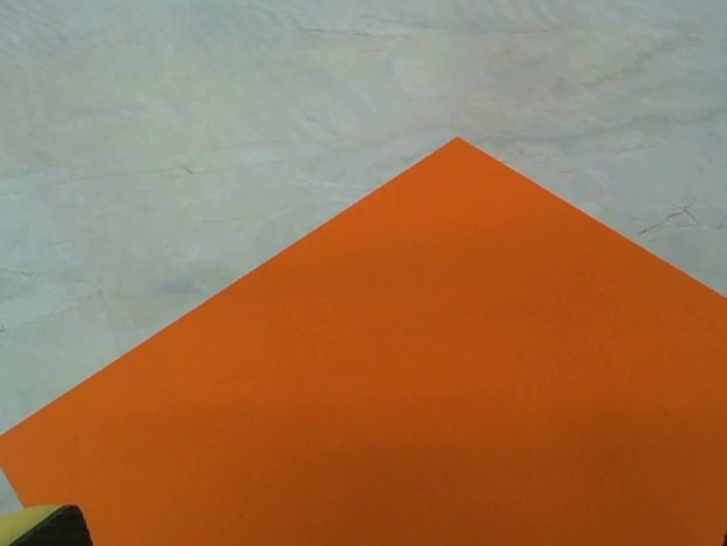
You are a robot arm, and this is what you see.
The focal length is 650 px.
how much to nudge the hand left or right for the orange paper @ x=447, y=450 Right 0.5 in.
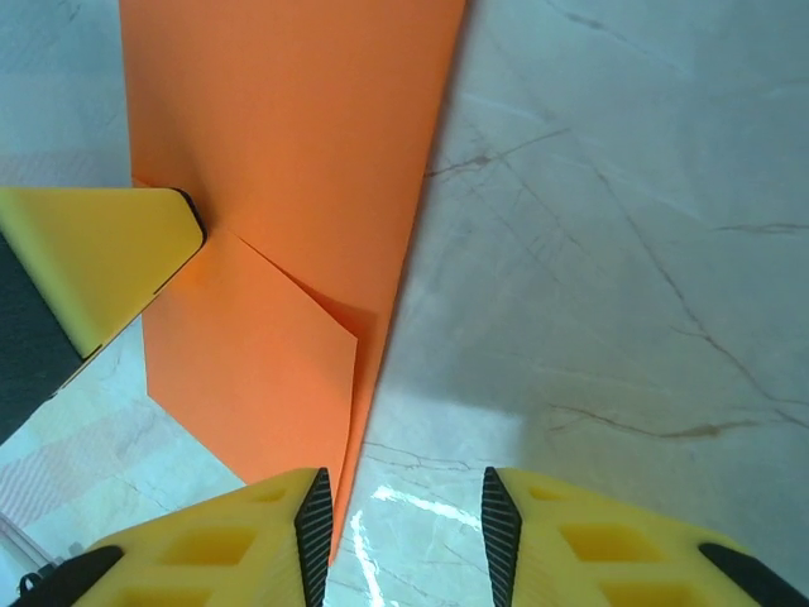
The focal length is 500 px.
how much to nudge the hand left or right for the orange paper @ x=287, y=113 Left 1.0 in.
